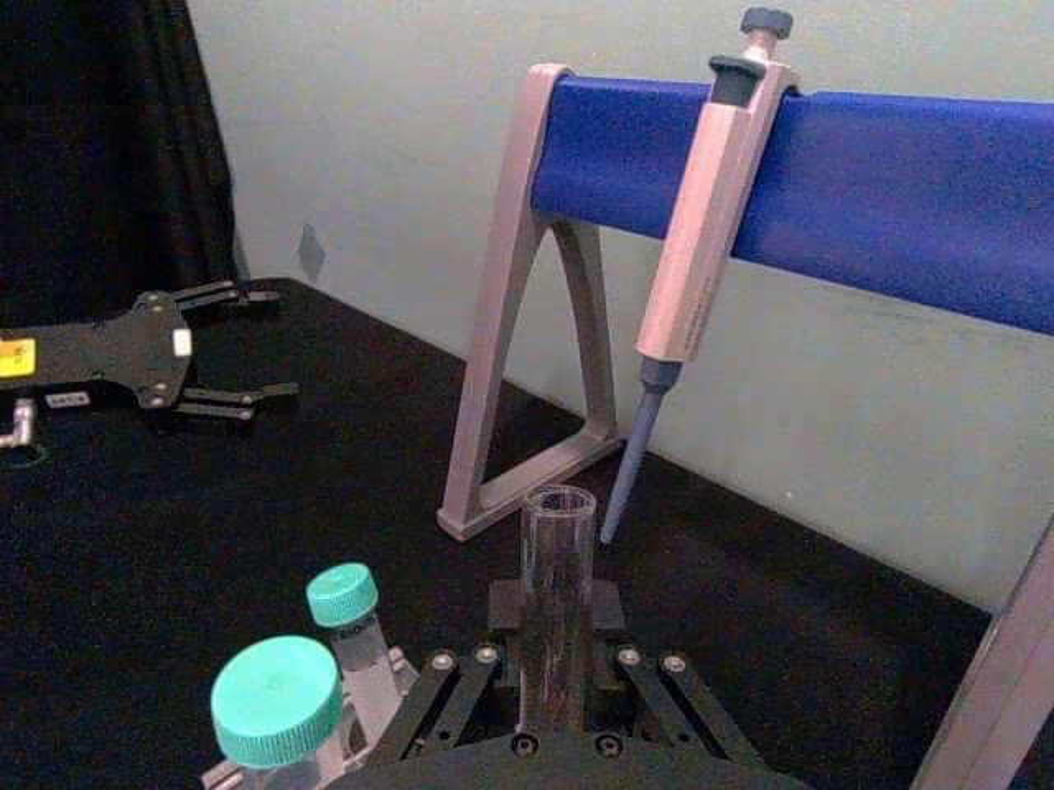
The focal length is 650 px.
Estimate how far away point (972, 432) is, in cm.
34.7
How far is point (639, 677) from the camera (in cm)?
13.1
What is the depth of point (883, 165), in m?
0.232
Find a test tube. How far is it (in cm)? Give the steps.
Position in the image: (557, 522)
Endpoints: (522, 608), (589, 609)
Size in the image = √((589 − 522)² + (609 − 608)²) = 67 px
Physical size ≈ 1.5 cm
Depth = focal length × physical size / size in the image = 650 × 1.5 / 67 = 14.6 cm
